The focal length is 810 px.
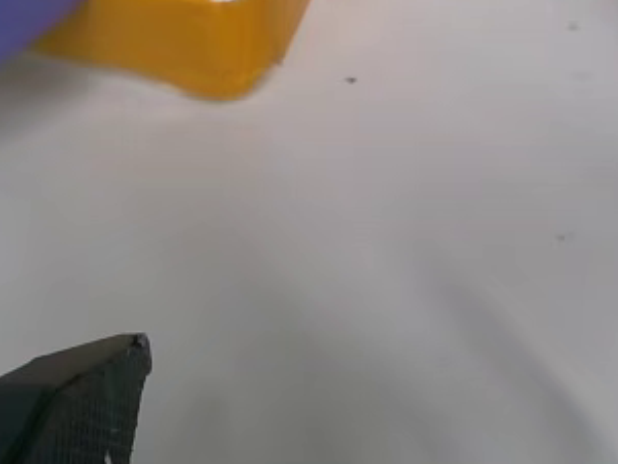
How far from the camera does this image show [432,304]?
181 millimetres

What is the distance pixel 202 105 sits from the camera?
0.713 ft

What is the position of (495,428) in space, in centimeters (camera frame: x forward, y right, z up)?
(16.5, 3.9, -4.1)

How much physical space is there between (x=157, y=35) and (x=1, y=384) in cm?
14.7

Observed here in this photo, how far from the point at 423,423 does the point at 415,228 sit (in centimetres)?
4.9

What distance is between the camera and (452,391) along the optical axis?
0.169 m

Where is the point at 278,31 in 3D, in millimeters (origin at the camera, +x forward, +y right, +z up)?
(219, -8, 52)

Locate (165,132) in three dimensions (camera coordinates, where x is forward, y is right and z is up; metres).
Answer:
(0.212, -0.036, 0.025)

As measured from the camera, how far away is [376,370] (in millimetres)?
172

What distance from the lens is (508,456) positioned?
0.161m

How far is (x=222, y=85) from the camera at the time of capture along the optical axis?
21.5 cm

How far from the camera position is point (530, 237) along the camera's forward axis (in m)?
0.191

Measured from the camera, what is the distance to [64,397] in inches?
3.04

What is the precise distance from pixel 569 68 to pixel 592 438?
10.6 centimetres

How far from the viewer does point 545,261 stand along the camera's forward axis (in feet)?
0.613
